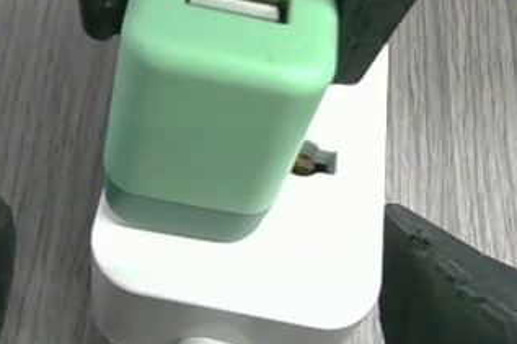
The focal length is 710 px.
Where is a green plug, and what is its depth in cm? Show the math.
Pixel: (230, 25)
Edge pixels: (122, 27), (335, 70)
Size in the image = √((335 − 122)² + (70 − 27)²) = 217 px
Physical size ≈ 2.5 cm
Depth = focal length × physical size ÷ size in the image = 710 × 2.5 ÷ 217 = 8.2 cm
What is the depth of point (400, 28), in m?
0.219
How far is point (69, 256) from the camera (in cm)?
17.8
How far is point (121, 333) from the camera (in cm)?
12.6
